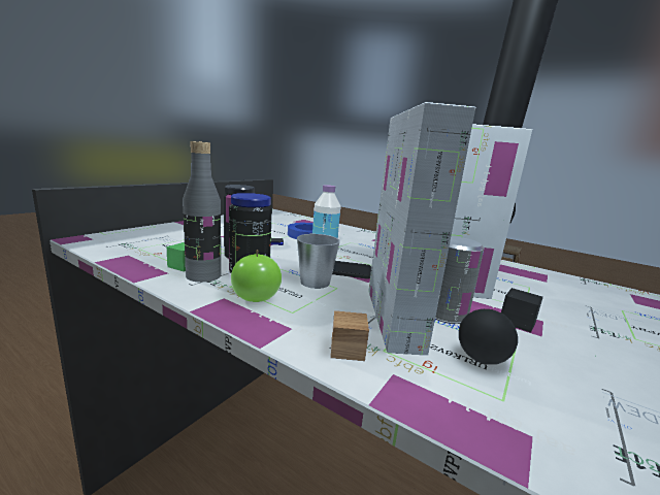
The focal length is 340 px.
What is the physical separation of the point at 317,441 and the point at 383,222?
3.193ft

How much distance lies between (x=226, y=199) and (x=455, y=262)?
0.44 m

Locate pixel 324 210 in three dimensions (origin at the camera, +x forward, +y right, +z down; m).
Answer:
(0.788, -0.013, -0.086)

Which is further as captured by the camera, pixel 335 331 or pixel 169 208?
pixel 169 208

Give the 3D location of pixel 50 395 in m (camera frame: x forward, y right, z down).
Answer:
(1.262, -1.053, 0.556)

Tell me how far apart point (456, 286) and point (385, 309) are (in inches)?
4.68

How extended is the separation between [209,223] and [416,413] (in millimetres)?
416

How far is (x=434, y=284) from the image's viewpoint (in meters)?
0.39

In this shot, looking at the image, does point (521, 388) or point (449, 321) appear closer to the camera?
point (521, 388)

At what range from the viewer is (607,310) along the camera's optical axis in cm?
60.5

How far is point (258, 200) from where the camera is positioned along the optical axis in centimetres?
56.8

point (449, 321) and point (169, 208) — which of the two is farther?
point (169, 208)

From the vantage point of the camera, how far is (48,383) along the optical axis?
1322 millimetres

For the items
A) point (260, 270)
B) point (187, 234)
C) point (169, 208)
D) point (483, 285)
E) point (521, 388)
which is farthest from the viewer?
point (169, 208)

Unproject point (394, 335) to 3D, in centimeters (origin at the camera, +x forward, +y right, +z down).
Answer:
(41.2, 7.9, 10.8)

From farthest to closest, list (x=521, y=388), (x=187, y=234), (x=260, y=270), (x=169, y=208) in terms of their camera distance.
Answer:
(x=169, y=208)
(x=187, y=234)
(x=260, y=270)
(x=521, y=388)

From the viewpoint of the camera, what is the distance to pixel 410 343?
0.42 metres

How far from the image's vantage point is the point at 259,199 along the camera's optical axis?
1.869 ft

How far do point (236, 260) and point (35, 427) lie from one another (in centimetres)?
113.8

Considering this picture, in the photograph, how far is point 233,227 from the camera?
0.58 m

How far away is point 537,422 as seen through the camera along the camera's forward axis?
1.076 ft

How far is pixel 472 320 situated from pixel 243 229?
0.38 meters

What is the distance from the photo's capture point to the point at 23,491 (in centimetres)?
92.7
